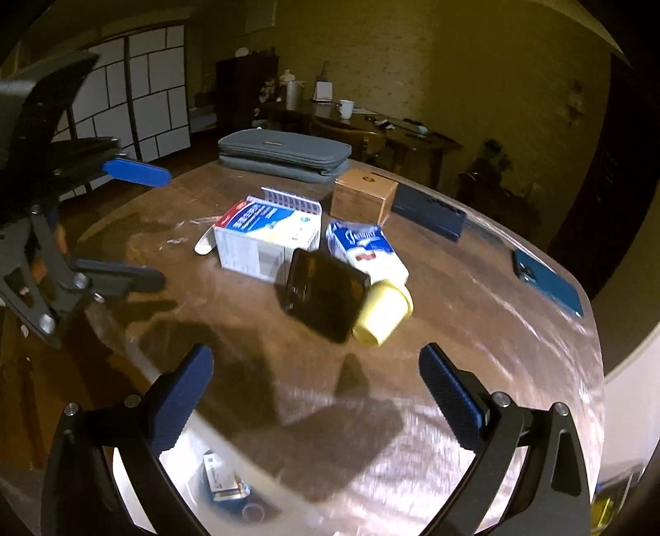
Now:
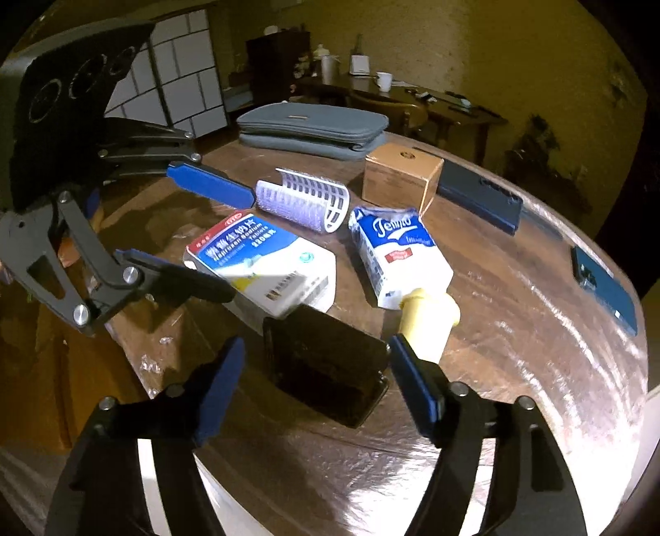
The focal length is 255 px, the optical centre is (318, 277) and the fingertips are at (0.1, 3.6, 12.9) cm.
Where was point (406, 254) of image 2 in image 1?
[371, 256]
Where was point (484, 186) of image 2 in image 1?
[431, 203]
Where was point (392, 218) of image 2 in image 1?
[360, 230]
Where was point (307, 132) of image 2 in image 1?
[281, 157]
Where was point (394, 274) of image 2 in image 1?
[363, 269]
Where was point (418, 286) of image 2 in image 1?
[384, 277]
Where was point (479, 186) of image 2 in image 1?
[428, 203]
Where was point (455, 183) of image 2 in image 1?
[407, 202]
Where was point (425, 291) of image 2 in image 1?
[390, 281]
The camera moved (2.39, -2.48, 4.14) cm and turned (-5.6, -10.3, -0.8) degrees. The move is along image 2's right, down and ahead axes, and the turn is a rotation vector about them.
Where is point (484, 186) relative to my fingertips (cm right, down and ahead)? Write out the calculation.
Same point in image 1: (431, 203)
Lens distortion: too large to triangulate
Depth by eye ≈ 23.4 cm
Right of the camera ≈ 19.0 cm
Down from the camera ≈ -10.5 cm
Offset = (right, down, depth) - fingertips = (19.0, -10.5, 23.4) - (0.1, 3.6, 12.9) = (18.9, -14.1, 10.5) cm
Between the fingers? no
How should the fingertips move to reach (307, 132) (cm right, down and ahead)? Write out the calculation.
Same point in image 1: (281, 157)
Lens distortion: too large to triangulate
Depth by eye ≈ 28.4 cm
Right of the camera ≈ -1.4 cm
Down from the camera ≈ -18.3 cm
Offset = (right, down, depth) - fingertips = (-1.4, -18.3, 28.4) - (0.1, 3.6, 12.9) = (-1.5, -21.9, 15.5) cm
Between the fingers? no
